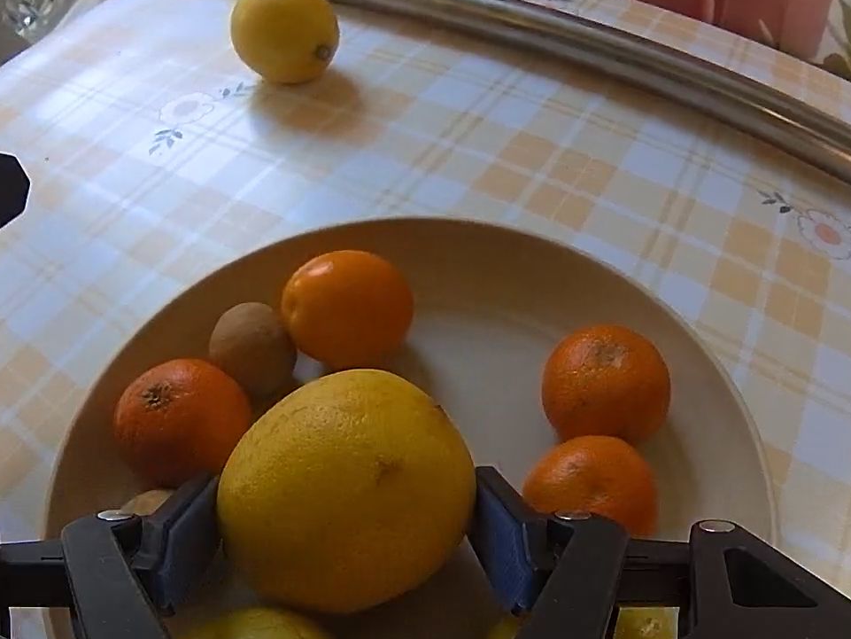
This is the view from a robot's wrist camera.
width of the large yellow grapefruit (centimeters) ... 5
more remote of the long telescopic metal pole and the brown kiwi ... long telescopic metal pole
camera-nearest of the single lemon and the large yellow grapefruit ... large yellow grapefruit
depth to the shallow cream bowl (centimeters) ... 17
